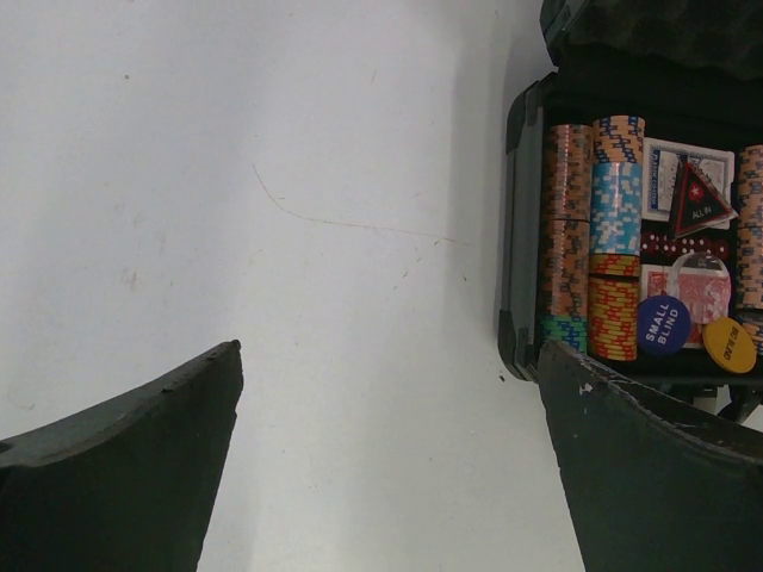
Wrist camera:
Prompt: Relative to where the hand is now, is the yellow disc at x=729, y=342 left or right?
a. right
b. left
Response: a.

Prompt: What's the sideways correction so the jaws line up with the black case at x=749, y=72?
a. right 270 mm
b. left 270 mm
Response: a.

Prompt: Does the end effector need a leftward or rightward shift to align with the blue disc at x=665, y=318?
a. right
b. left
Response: a.

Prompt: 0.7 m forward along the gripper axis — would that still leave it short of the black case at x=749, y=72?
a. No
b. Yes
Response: a.

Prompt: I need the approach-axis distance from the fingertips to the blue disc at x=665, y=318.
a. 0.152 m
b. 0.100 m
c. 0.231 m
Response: a.

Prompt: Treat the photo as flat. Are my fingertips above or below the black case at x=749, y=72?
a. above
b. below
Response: b.

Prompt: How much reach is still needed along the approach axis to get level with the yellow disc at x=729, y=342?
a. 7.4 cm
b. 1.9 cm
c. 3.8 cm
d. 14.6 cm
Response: d.

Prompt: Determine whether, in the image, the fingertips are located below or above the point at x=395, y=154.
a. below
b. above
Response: a.

